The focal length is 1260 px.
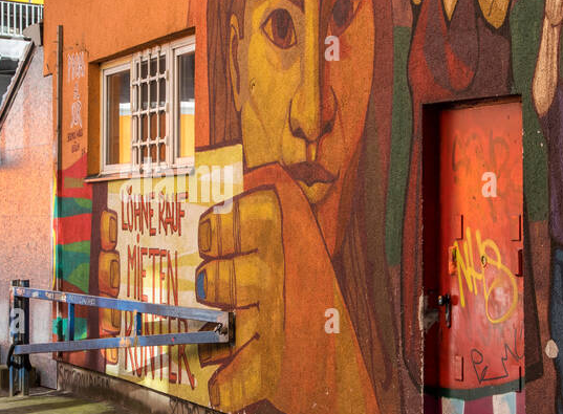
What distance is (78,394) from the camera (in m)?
12.4

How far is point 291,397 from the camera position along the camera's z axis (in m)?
8.42

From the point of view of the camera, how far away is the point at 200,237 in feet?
32.5

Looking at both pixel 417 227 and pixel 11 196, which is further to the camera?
pixel 11 196

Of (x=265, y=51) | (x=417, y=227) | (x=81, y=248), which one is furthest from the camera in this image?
(x=81, y=248)

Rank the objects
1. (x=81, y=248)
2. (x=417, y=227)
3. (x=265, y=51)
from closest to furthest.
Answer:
(x=417, y=227), (x=265, y=51), (x=81, y=248)

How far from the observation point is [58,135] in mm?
12925

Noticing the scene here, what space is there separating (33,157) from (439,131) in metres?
7.50

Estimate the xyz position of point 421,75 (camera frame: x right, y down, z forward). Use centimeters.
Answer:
(78, -73, 715)

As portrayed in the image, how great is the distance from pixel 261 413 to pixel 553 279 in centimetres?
328

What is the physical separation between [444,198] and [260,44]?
243 cm

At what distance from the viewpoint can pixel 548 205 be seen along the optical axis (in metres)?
6.12

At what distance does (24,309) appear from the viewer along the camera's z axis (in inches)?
529

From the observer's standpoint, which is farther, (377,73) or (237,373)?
(237,373)

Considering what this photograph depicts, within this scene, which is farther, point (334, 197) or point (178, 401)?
point (178, 401)

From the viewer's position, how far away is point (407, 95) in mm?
7269

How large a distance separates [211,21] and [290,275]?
2.40m

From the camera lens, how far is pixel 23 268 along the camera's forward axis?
14.0m

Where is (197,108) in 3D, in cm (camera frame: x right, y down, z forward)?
(-67, -79, 1001)

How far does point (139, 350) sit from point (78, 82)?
3.07 metres

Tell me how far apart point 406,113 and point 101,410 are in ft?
17.8

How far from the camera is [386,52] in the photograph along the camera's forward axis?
7.49m

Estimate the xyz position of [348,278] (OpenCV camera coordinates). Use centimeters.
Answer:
(41, 44, 782)
